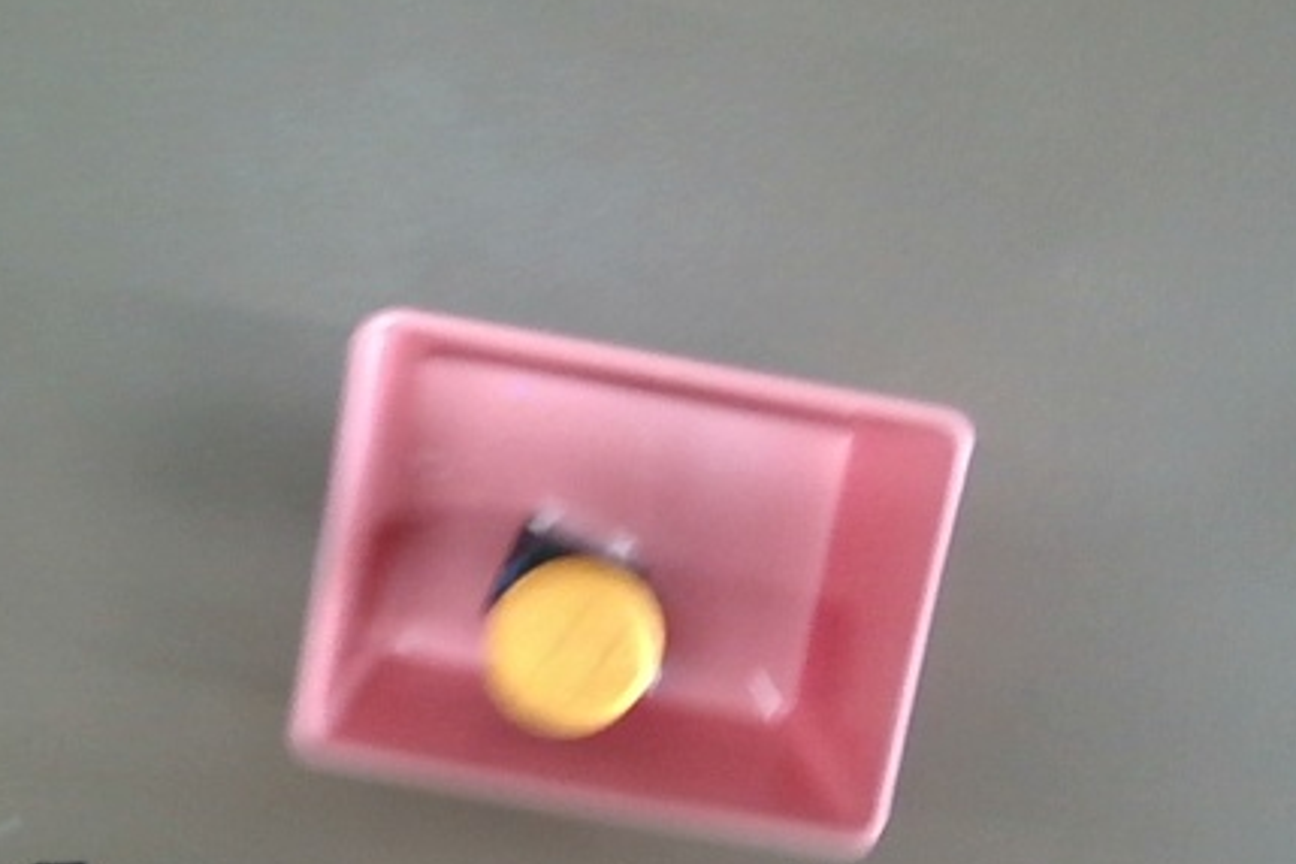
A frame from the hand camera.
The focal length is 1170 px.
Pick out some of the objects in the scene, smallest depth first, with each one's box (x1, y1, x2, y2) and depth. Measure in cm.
- yellow-capped bottle: [483, 523, 665, 740]; 26.0 cm
- pink plastic tray: [290, 311, 973, 861]; 34.3 cm

